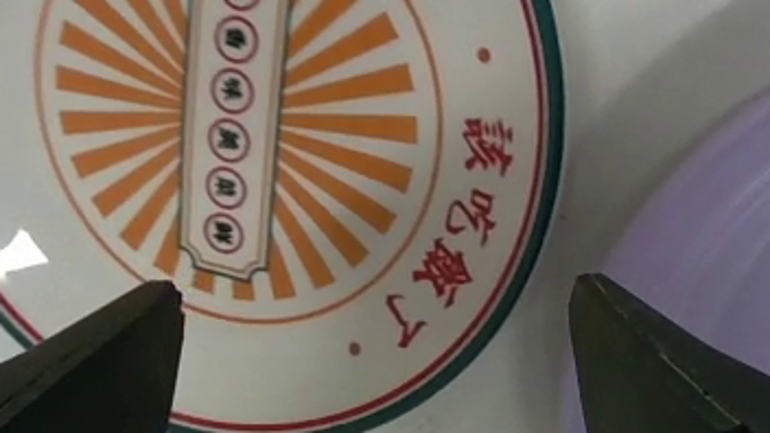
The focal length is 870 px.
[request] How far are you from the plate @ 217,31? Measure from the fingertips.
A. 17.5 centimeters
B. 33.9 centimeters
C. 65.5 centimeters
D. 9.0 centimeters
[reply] D
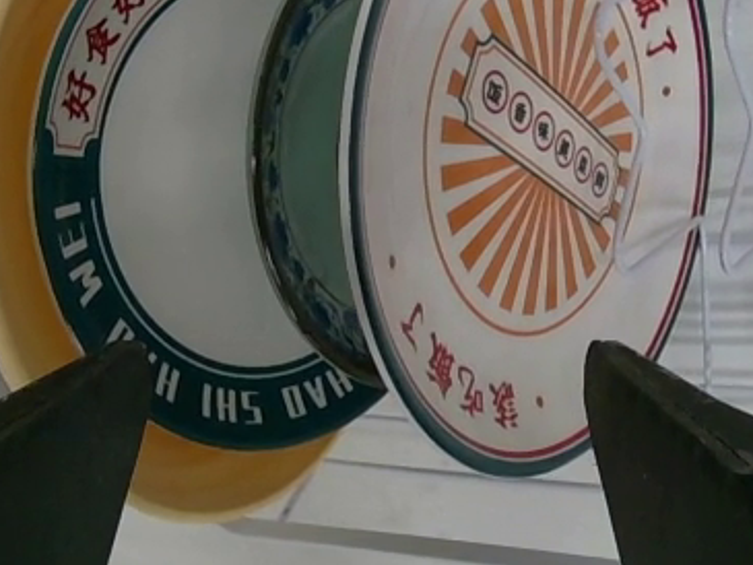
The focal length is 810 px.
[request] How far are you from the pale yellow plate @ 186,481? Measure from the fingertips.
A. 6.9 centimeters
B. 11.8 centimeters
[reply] B
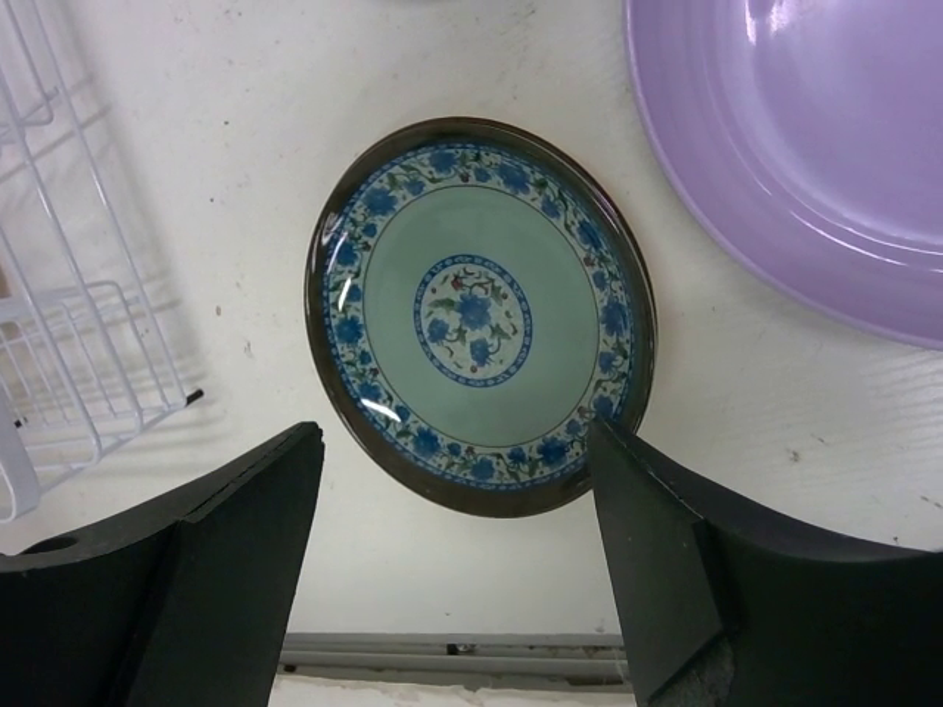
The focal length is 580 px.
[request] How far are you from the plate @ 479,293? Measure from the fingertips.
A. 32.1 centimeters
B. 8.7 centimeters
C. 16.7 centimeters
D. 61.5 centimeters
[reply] B
